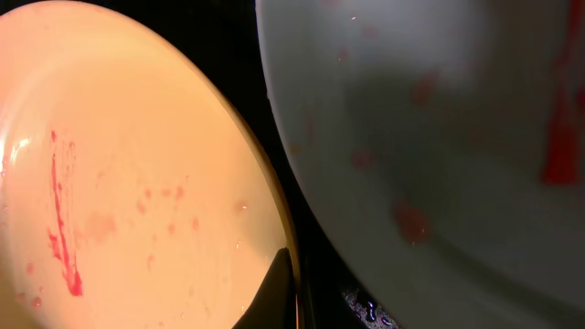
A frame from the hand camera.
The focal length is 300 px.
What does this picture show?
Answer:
It shows a close-up of two round, plate-like dishes with reddish marks, with dark gripper fingers at the rim of the left one.
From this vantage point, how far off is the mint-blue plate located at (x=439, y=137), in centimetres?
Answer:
7.3 cm.
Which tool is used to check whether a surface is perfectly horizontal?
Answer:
A spirit level
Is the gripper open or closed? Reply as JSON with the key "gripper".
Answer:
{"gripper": "closed"}
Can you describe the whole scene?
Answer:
Two round dishes with reddish marks fill most of the view, a pale peach one on the left and a greyish one on the right. The gap between them is very dark. Dark gripper fingers reach up from the bottom edge at the rim of the peach dish.
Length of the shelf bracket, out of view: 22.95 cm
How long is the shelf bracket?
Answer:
The shelf bracket is 22.95 cm long.
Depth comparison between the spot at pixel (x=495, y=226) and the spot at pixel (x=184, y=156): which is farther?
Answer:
The spot at pixel (x=184, y=156).
